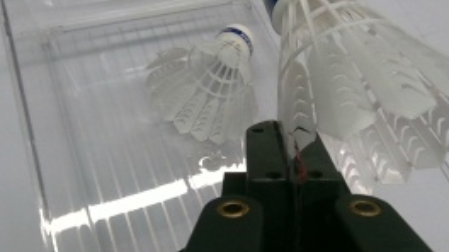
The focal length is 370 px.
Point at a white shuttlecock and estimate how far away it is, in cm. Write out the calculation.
Location: (199, 77)
Opposite edges: (193, 47), (230, 139)
Apparent span = sqrt((230 - 193)^2 + (139 - 47)^2) = 99 px
Physical span: about 6.3 cm
Distance from the camera = focal length * physical span / apparent span = 370 * 6.3 / 99 = 23.5 cm
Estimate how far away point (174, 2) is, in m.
0.275
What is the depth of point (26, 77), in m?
0.230
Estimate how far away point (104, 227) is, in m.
0.201
